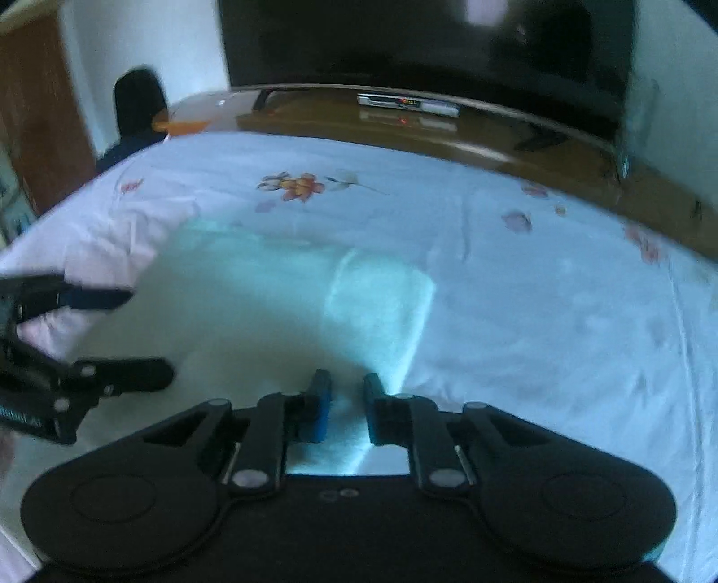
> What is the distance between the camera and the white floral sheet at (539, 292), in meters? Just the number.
0.206
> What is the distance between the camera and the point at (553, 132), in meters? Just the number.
0.637
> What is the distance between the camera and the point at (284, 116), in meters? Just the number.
0.816
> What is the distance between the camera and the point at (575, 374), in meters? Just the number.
0.161
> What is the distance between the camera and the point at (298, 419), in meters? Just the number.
0.101
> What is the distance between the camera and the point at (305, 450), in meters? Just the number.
0.131
